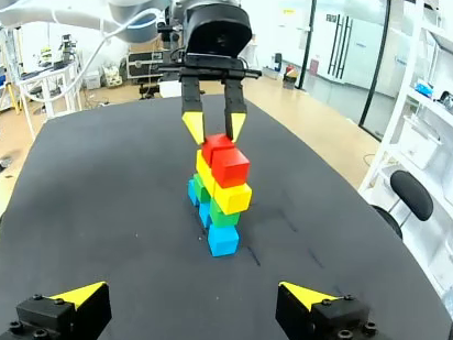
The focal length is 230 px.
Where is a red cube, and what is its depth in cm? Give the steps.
Pixel: (230, 163)
Opposite edges: (212, 170), (248, 163)
Span in pixels = √((248 - 212)² + (170 - 163)²) = 37 px
Physical span ≈ 3.9 cm
Distance = focal length × physical span / span in pixels = 230 × 3.9 / 37 = 24.2 cm
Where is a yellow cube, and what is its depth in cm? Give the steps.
Pixel: (232, 200)
Opposite edges: (212, 196), (249, 200)
Span in pixels = √((249 - 212)² + (200 - 196)²) = 37 px
Physical span ≈ 4.3 cm
Distance = focal length × physical span / span in pixels = 230 × 4.3 / 37 = 26.7 cm
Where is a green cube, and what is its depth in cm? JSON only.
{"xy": [220, 220], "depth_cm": 27.6}
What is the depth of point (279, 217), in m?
0.348
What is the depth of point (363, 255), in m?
0.296
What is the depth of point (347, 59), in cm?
294.0
